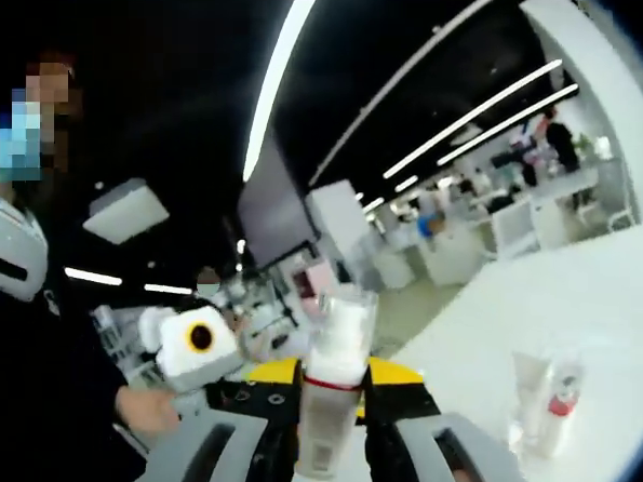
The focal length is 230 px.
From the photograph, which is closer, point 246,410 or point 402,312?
point 246,410

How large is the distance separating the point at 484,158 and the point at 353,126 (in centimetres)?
311.8

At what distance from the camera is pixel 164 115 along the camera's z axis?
5.284ft

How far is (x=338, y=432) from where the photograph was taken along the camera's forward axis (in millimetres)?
94

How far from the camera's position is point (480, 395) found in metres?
0.29

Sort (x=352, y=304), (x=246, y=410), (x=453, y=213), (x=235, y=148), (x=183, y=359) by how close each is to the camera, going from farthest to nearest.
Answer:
(x=453, y=213), (x=235, y=148), (x=183, y=359), (x=352, y=304), (x=246, y=410)

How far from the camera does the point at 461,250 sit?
2372mm

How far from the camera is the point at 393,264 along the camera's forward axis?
378.9 centimetres

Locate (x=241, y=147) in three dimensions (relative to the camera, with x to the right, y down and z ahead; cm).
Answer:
(-106.6, -124.8, 274.9)

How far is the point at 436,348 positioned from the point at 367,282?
12.898ft

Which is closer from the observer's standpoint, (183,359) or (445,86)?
(183,359)

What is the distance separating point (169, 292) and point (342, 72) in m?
5.28

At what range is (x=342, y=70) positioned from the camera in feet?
7.18

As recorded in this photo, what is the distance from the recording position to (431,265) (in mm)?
2818

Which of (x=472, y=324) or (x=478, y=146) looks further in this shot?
(x=478, y=146)

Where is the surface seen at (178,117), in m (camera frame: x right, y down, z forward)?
(-1.459, -1.278, 1.758)

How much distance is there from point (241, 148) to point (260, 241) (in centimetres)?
235.0

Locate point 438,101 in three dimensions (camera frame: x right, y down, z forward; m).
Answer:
(2.034, -2.554, 3.170)

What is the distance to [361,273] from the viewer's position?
4478mm

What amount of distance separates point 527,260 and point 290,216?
96.2 centimetres

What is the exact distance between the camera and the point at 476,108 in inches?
132.59

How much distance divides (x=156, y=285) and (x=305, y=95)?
4.89 meters

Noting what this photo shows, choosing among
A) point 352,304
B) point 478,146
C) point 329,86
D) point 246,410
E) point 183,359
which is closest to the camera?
point 246,410
